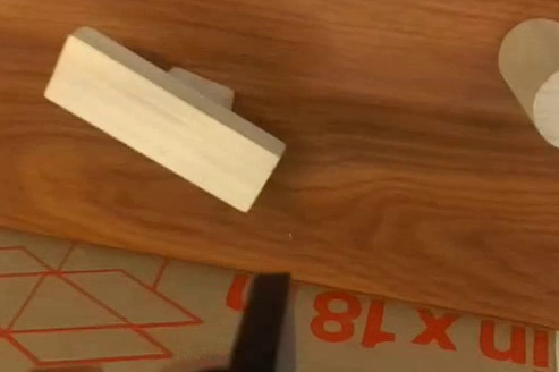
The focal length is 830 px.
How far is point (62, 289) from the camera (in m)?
0.389
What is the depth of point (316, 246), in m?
0.386
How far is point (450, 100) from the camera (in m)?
0.344
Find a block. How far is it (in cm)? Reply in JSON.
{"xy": [111, 85], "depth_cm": 31.4}
